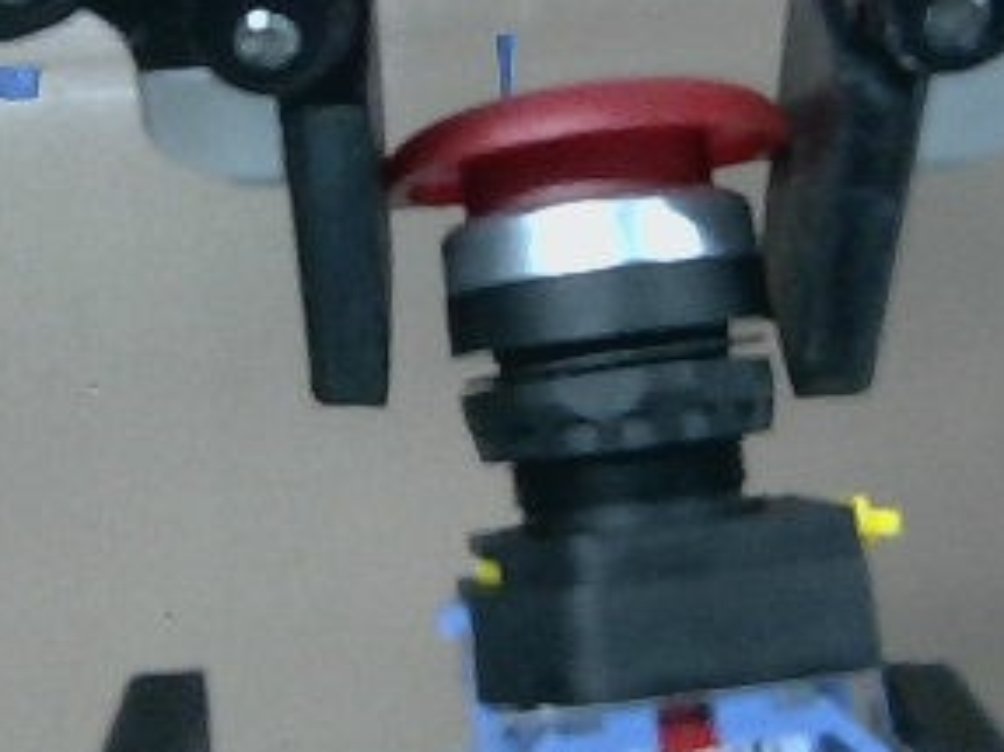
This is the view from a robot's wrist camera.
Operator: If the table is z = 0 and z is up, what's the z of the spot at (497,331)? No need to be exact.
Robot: Its height is 31 cm.
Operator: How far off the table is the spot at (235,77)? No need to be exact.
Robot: Its height is 33 cm.
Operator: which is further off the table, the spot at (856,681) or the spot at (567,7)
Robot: The spot at (856,681) is higher.
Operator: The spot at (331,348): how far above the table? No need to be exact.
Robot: Its height is 31 cm.
